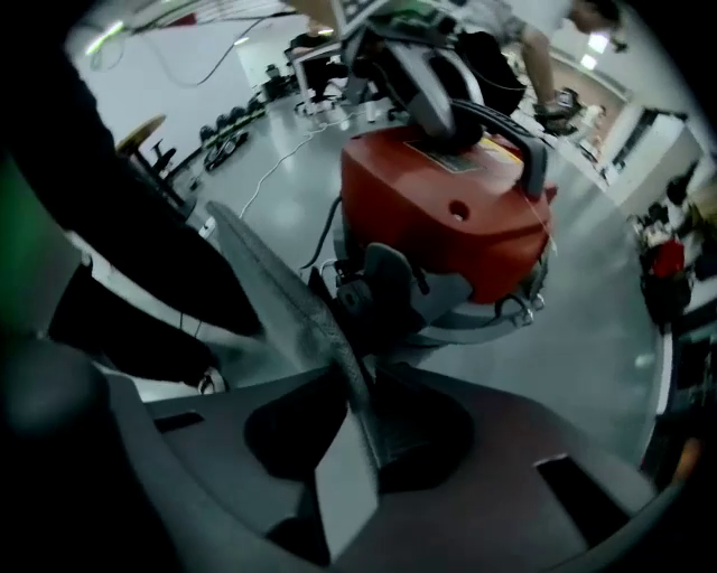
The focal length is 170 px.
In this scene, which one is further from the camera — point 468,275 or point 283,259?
point 283,259

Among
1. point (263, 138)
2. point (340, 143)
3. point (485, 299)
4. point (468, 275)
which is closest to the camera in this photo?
point (468, 275)

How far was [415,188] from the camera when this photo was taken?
0.292ft

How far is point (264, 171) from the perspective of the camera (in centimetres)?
98.5

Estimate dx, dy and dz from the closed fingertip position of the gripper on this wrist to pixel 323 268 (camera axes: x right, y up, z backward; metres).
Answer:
(-0.128, 0.109, -0.496)

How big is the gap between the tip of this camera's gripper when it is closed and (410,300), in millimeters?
57

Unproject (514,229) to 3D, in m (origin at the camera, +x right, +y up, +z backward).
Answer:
(0.093, 0.032, -0.079)

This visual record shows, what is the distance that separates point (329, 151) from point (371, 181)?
1215 millimetres

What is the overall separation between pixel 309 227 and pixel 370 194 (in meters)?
0.647

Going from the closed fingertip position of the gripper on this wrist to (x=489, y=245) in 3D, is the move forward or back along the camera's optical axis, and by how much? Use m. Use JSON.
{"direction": "back", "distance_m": 0.025}

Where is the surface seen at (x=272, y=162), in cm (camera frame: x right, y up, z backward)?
(-65.9, 90.8, -103.0)

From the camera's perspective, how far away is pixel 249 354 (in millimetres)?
513

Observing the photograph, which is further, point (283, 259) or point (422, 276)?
point (283, 259)

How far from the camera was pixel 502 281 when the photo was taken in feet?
0.340

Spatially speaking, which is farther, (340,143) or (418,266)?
(340,143)

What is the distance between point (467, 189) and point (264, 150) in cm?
185.1

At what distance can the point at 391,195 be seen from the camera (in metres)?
0.096

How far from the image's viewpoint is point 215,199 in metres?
0.962

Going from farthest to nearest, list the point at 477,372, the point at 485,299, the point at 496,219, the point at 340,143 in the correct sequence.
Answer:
1. the point at 340,143
2. the point at 477,372
3. the point at 485,299
4. the point at 496,219

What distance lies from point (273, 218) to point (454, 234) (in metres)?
0.870

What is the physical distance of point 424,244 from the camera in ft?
0.311

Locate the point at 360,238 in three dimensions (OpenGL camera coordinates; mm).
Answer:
(0, 41, -152)

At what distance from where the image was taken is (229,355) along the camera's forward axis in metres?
0.518

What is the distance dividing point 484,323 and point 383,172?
16.5 cm

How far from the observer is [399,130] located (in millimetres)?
138

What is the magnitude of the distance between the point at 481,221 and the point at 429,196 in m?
0.032

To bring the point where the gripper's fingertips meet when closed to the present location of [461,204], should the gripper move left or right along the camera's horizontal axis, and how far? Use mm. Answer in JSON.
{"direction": "right", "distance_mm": 64}
